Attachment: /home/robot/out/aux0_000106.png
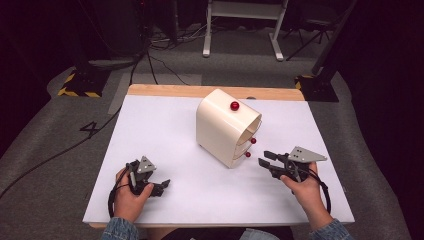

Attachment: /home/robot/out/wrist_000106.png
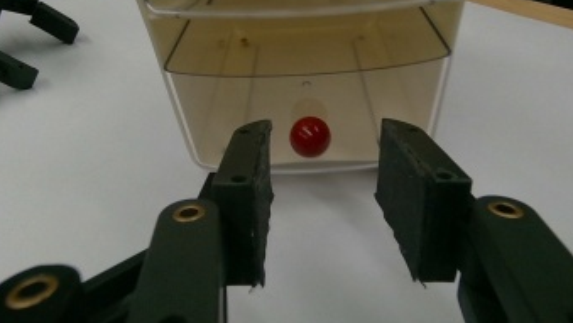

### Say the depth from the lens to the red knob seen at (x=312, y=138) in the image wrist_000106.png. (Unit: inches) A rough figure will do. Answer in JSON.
{"result_in": 6}

